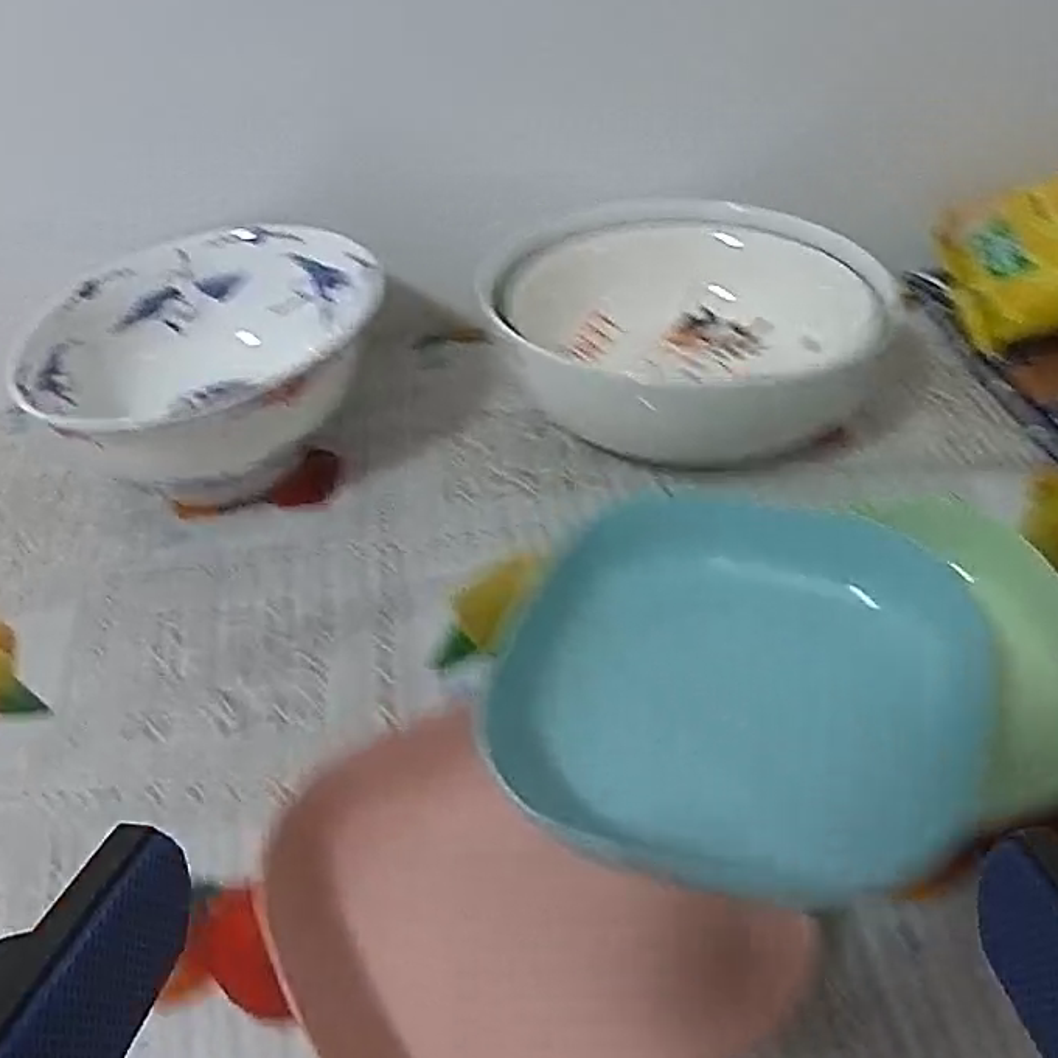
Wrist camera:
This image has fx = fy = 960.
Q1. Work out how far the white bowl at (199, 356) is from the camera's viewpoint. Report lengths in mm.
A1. 468 millimetres from the camera.

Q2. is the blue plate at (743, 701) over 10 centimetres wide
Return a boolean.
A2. True

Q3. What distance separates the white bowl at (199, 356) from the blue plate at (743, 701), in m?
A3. Roughly 0.344 metres in a straight line.

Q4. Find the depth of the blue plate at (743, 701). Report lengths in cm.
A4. Close to 29.2 centimetres.

